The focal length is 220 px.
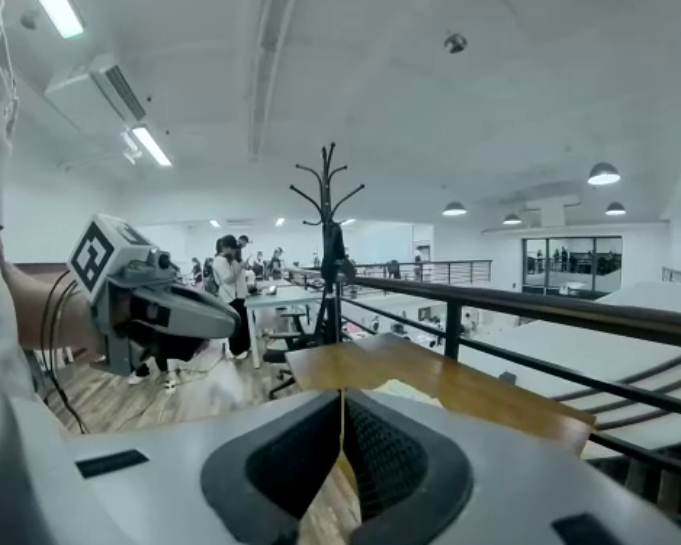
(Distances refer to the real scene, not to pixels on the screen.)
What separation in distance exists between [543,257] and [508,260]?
107.0cm

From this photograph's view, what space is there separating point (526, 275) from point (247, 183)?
7909mm

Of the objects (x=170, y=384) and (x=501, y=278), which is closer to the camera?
(x=170, y=384)

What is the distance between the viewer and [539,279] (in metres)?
5.137

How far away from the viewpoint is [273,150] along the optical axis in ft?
12.974

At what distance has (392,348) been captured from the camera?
968 millimetres

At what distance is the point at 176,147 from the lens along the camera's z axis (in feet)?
10.155

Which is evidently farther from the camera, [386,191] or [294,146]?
[386,191]

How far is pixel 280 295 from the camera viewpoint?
8.732ft

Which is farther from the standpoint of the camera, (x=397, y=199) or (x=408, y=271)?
(x=408, y=271)

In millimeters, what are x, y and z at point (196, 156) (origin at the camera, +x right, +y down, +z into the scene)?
(-2718, -2224, 3493)

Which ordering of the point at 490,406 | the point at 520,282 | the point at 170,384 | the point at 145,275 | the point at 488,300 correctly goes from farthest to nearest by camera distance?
1. the point at 520,282
2. the point at 170,384
3. the point at 488,300
4. the point at 490,406
5. the point at 145,275

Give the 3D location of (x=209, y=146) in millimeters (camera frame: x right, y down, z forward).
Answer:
(-2325, -2270, 3310)

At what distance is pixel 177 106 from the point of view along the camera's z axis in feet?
7.297

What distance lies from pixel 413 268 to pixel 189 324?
608.0 cm

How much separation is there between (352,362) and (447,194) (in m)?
5.654

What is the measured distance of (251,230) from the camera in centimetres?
471.2

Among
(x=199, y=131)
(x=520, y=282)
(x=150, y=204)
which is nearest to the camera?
(x=199, y=131)

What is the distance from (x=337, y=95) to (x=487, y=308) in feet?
11.056

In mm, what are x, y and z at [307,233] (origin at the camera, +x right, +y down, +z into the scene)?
(-784, -924, 5091)

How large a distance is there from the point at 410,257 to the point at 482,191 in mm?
2851

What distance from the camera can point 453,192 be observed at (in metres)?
5.229

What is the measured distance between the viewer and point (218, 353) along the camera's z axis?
2675 millimetres
